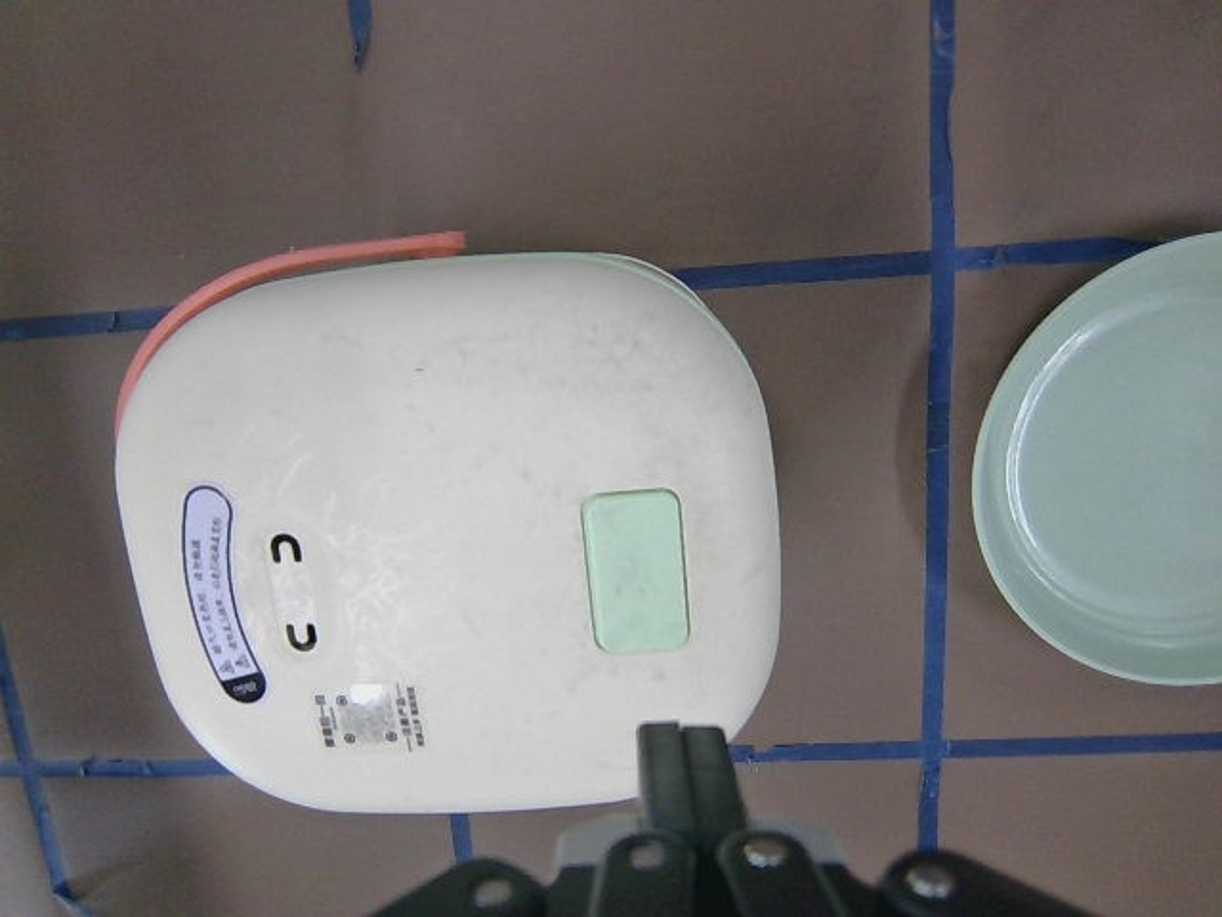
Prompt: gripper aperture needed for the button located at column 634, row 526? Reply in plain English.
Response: The button located at column 634, row 526 has a width of 25 millimeters.

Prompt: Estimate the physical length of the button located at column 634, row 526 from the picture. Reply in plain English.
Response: Measured along its longest side, the button located at column 634, row 526 is about 45 millimeters.

